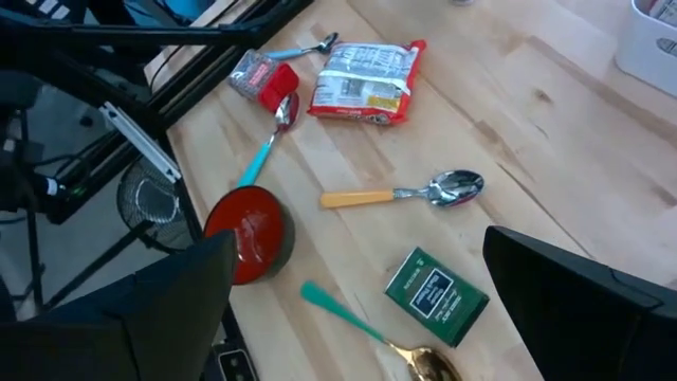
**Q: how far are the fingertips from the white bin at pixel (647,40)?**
~35 cm

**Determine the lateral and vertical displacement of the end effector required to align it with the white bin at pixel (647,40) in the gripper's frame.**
Right by 26 cm; up by 7 cm

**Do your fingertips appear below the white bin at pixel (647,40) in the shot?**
Yes

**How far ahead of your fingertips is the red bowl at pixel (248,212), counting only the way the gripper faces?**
~29 cm

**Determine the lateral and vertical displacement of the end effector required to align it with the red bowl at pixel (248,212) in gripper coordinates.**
Left by 12 cm; down by 12 cm

